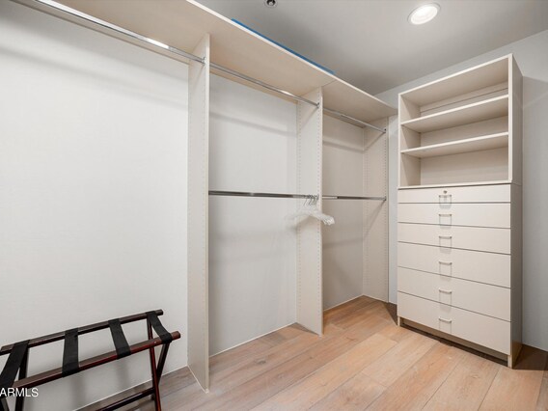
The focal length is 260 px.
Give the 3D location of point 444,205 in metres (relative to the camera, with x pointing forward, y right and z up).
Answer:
(1.90, 1.26, 0.00)

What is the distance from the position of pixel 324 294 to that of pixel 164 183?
1824 mm

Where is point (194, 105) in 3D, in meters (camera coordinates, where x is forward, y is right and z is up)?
(1.61, -0.49, 0.62)

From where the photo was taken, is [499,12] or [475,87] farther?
[475,87]

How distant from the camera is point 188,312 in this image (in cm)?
168

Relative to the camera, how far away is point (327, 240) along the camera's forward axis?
259 centimetres

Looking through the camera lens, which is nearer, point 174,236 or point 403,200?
point 174,236

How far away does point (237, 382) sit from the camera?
1.52 metres

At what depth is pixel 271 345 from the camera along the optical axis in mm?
1927

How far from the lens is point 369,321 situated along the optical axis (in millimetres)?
2311

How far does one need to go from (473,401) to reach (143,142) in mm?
2325

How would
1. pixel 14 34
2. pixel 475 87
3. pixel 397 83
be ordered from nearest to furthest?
1. pixel 14 34
2. pixel 475 87
3. pixel 397 83

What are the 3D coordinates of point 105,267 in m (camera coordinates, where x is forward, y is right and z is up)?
(1.41, -0.91, -0.34)

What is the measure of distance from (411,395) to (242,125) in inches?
79.2

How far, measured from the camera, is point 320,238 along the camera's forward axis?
6.72ft

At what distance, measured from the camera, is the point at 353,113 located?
2656 millimetres

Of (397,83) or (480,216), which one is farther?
(397,83)

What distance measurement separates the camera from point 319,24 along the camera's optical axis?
1798 mm

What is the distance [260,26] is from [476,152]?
78.9 inches

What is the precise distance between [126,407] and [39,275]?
2.61 feet

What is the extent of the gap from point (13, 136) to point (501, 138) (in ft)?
9.10

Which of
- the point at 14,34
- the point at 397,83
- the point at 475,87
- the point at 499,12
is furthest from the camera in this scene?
the point at 397,83

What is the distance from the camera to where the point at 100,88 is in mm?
1406
